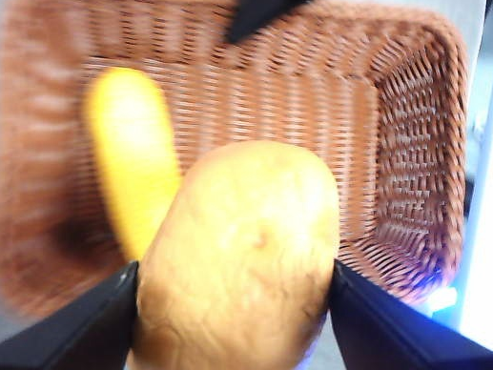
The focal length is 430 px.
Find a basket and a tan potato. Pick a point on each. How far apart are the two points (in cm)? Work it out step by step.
Basket: at (358, 84), depth ≈ 36.4 cm
Tan potato: at (236, 272), depth ≈ 10.4 cm
Offset in the image plane ≈ 14.9 cm
Depth offset = 36.4 - 10.4 = 26.0 cm
Total distance = sqrt(offset in the image plane^2 + depth offset^2) = sqrt(14.9^2 + 26.0^2) = 30.0 cm
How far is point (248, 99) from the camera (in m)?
0.333
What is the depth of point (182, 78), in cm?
32.7
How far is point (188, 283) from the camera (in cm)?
10.5
